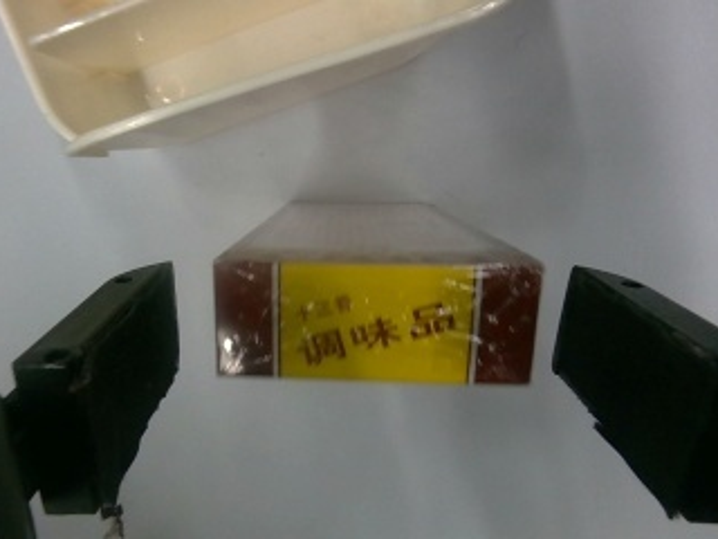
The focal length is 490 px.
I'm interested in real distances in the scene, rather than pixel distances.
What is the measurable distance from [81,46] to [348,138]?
10.1cm

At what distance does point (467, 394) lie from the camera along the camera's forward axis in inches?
8.92

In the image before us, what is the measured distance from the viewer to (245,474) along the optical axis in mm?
232

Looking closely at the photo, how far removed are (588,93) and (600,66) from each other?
1.1 centimetres

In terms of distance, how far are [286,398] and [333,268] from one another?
0.500 ft

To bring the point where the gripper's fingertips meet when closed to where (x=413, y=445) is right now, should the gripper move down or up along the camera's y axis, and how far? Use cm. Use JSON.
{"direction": "down", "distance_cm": 7.6}

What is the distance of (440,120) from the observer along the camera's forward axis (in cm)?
20.2

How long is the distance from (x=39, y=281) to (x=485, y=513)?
0.774 feet

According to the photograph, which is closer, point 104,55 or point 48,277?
point 104,55

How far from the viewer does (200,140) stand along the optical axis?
19.9 centimetres

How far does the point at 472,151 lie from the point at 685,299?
0.11 meters

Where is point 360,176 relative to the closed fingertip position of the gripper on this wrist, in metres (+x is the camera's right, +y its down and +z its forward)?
(0.001, -0.045, 0.092)

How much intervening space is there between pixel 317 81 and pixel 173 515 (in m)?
0.22

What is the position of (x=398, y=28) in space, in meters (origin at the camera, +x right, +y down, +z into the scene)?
(0.015, -0.094, 0.192)

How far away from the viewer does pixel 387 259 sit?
0.302 feet

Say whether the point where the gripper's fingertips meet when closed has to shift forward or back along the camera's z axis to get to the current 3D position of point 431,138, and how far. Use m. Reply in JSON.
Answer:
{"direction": "forward", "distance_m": 0.090}

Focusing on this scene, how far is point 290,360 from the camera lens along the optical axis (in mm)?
91

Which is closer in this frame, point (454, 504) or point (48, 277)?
point (48, 277)

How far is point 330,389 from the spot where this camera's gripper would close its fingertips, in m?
0.12

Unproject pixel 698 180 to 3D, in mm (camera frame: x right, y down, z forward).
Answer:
(138, -36, 210)

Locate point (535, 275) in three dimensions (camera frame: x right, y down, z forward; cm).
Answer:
(3.1, 0.1, 8.8)

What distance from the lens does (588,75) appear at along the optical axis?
0.657 ft

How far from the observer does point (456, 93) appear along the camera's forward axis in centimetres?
20.0

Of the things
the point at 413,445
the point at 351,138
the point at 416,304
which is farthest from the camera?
the point at 413,445

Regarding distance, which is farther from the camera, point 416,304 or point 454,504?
point 454,504

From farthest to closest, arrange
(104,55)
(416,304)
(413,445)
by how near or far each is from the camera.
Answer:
1. (413,445)
2. (104,55)
3. (416,304)

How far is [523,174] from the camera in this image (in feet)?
0.68
